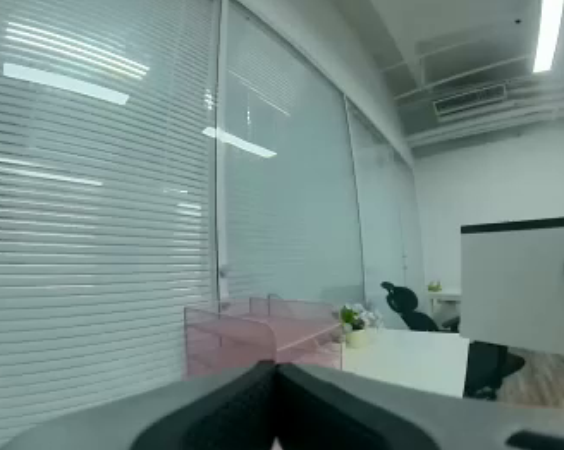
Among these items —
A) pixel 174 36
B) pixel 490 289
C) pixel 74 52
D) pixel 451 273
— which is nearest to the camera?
pixel 490 289

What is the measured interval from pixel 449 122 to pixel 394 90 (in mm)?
914

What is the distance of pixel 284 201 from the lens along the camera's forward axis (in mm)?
1062

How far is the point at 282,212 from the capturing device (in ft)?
3.433

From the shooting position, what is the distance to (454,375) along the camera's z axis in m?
0.666

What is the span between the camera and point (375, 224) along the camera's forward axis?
1.889 meters

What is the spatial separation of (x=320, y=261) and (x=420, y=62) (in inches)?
119.65

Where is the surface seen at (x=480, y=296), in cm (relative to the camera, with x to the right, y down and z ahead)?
(23.6, 8.2, 25.8)

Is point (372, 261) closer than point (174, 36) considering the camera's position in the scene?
No

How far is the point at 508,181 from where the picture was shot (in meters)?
2.932

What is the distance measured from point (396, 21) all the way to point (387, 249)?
2.359 m

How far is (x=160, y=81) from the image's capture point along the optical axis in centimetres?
69.4

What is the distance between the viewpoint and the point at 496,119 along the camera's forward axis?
2.875 metres

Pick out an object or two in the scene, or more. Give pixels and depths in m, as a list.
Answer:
- organizer [253, 328]: 0.450 m

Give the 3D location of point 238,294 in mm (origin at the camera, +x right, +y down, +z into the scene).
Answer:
(-141, 223, 803)

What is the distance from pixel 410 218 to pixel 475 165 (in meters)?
1.513

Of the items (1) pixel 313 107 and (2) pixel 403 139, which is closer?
(1) pixel 313 107

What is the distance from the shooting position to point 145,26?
66.1cm
